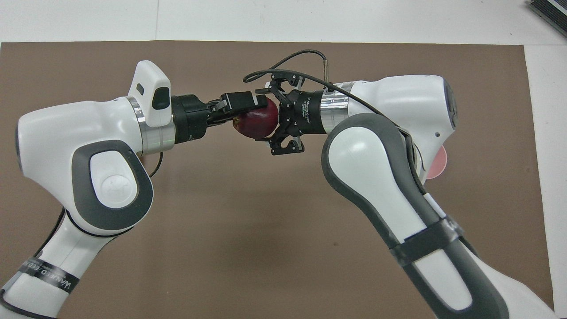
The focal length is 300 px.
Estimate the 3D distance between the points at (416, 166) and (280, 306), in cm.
61.2
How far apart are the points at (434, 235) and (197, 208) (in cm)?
68.7
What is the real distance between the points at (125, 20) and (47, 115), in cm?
72.5
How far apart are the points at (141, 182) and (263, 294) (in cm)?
57.1
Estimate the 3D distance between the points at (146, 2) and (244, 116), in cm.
68.7
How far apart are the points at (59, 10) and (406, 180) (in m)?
1.15
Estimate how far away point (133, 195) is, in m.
0.38
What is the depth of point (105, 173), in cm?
35.9
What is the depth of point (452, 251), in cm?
29.1
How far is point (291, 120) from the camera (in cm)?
54.5
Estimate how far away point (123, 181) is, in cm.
36.9
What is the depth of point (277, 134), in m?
0.56
